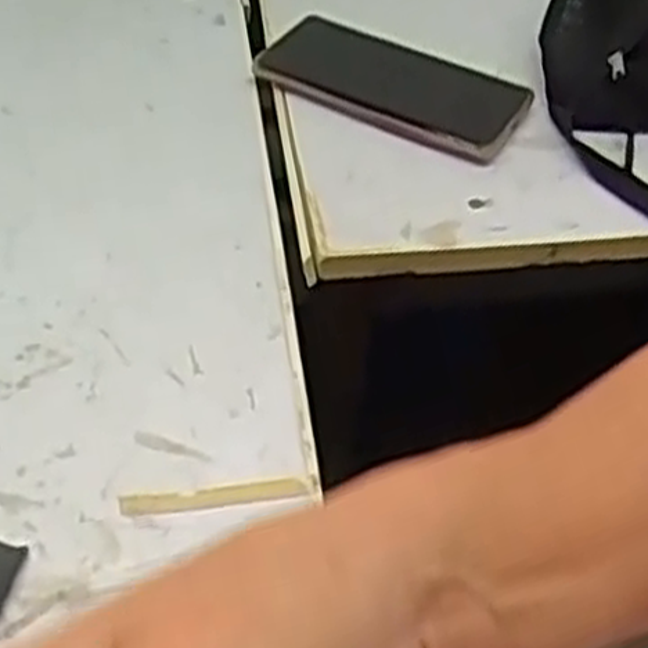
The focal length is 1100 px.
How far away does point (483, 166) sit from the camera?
61.9cm

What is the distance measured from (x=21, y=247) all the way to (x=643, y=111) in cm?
35.9

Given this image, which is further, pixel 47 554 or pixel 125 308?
pixel 125 308

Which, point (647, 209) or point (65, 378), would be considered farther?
point (647, 209)

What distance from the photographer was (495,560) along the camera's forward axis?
0.243m

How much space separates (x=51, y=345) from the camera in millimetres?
523

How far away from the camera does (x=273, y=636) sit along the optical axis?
0.618 feet

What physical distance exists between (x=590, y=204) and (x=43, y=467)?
0.315 m

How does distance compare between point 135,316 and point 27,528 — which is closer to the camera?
point 27,528

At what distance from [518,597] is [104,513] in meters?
0.254

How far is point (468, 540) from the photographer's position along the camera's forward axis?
9.28 inches

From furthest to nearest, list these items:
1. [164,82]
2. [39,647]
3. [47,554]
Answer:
1. [164,82]
2. [47,554]
3. [39,647]

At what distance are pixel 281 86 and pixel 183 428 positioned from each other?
252mm

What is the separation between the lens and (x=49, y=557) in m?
0.450

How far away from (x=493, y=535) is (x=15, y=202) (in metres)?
0.405

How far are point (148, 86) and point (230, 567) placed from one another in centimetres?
50.5

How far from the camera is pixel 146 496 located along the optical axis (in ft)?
1.547

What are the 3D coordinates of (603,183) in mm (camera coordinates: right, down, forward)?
(159, -80, 615)

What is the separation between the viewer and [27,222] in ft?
1.889

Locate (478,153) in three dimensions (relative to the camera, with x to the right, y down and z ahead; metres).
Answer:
(0.088, -0.098, 0.621)

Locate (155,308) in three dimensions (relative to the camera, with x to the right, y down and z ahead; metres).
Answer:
(-0.080, -0.008, 0.535)

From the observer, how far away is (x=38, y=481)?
0.475 meters

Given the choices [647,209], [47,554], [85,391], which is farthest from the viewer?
[647,209]
